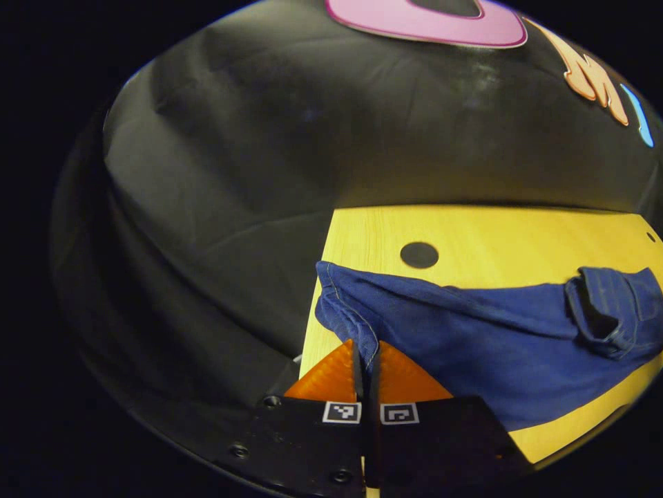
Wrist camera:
**Estimate the camera's range to the spot at 195,286. Give it in centimetres. Just the number.**
45.1

**For the spot at 273,207 and the spot at 391,302, which is farther from the camera?**
spot at 273,207

**Which is closer to the camera if you compare the spot at 195,175 and the spot at 192,301?**
spot at 195,175

**Can you tell how far the spot at 221,192 is from the camera (centimetres)? Just the number.**
34.9

**Estimate the camera's range to the spot at 557,223. Give it in centimetres. Just the number.**
25.5

